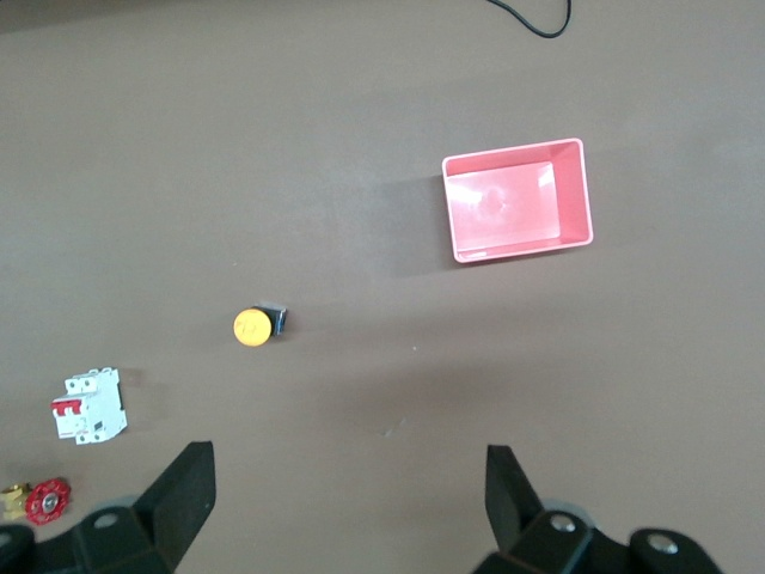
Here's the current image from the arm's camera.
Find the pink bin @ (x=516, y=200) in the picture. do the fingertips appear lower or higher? Lower
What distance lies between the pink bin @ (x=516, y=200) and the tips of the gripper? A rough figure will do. Roughly 44 centimeters
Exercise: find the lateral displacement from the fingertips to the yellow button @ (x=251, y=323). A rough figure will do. Left 12 centimeters
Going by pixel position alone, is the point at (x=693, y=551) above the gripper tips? No
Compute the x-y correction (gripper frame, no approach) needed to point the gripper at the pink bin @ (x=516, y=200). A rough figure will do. Right 17 centimeters, up 12 centimeters
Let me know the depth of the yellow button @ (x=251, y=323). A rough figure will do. Roughly 48 centimeters
